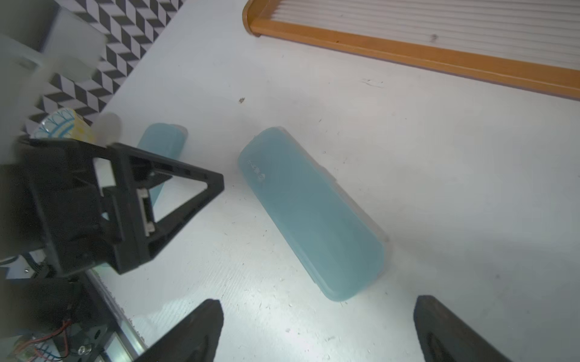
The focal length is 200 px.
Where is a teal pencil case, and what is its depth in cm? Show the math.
Pixel: (310, 213)
Endpoints: (253, 138), (371, 284)
Size in the image = sqrt((371 - 253)^2 + (284 - 138)^2) = 188 px
Actual size: about 22.2 cm
Distance = focal length * actual size / size in the image = 200 * 22.2 / 188 = 23.6 cm
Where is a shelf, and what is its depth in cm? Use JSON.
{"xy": [439, 61], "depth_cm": 22.1}
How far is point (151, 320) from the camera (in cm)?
24.7
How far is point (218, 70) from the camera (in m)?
0.356
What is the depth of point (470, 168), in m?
0.207
